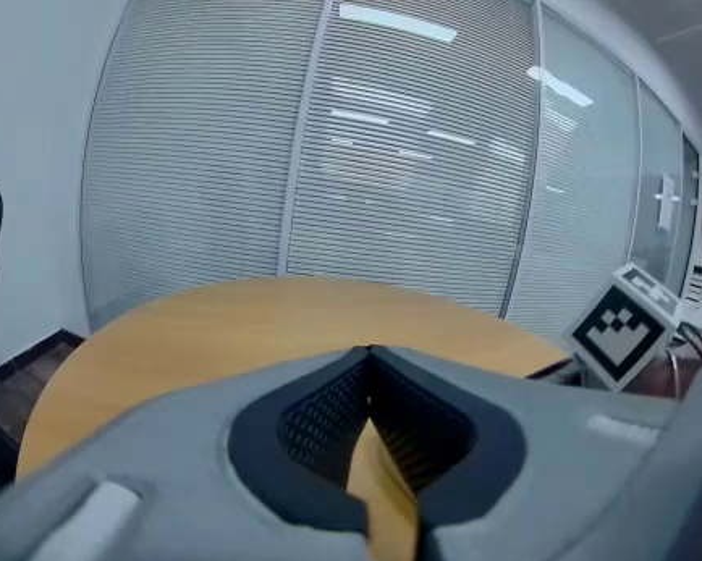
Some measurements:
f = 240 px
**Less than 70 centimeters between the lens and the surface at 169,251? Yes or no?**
no

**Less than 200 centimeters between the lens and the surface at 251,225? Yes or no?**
yes

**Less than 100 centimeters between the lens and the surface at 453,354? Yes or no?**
yes

